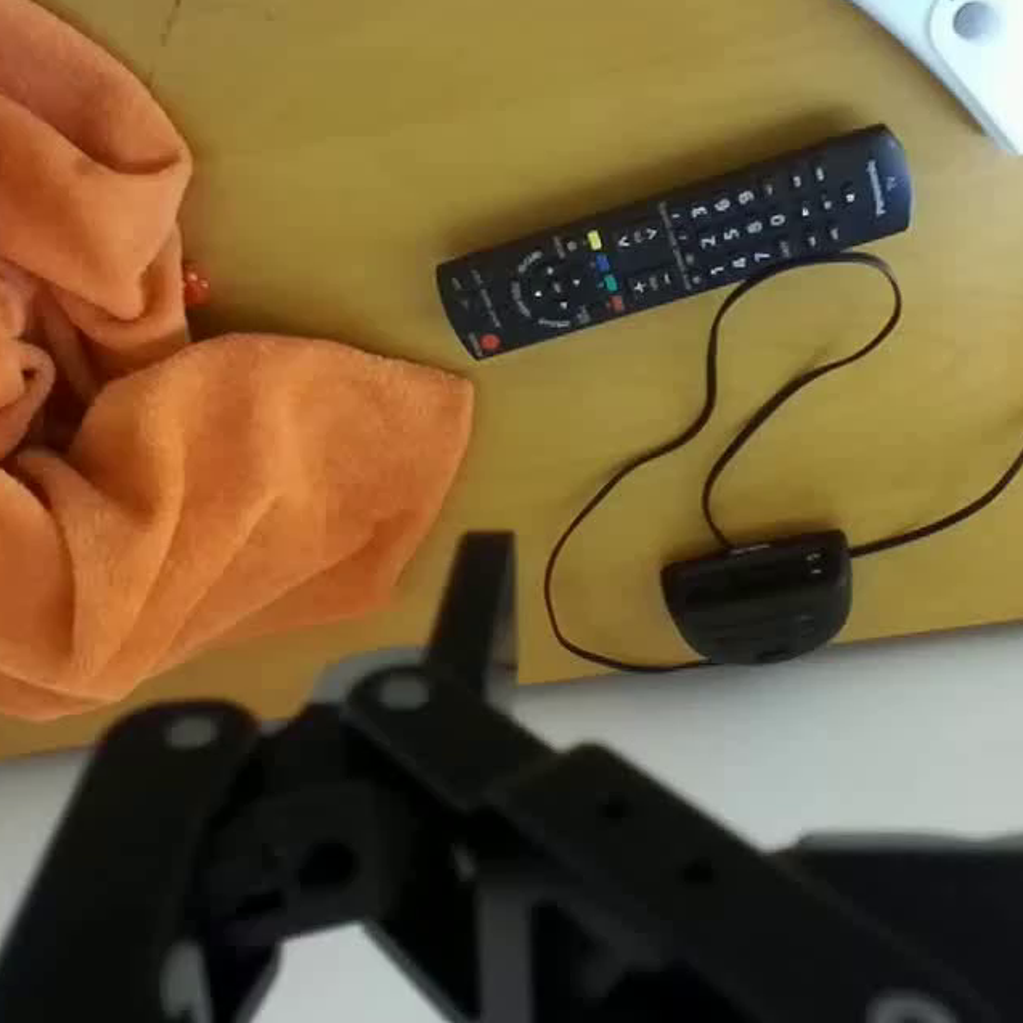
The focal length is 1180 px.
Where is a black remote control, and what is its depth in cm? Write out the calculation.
Location: (821, 198)
Edge pixels: (450, 317), (908, 172)
Size in the image = √((908 − 450)² + (317 − 172)²) = 480 px
True size ≈ 21.1 cm
Depth = focal length × true size / size in the image = 1180 × 21.1 / 480 = 51.9 cm
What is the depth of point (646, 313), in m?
0.57
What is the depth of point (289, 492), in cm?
53.8
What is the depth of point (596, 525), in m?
0.64
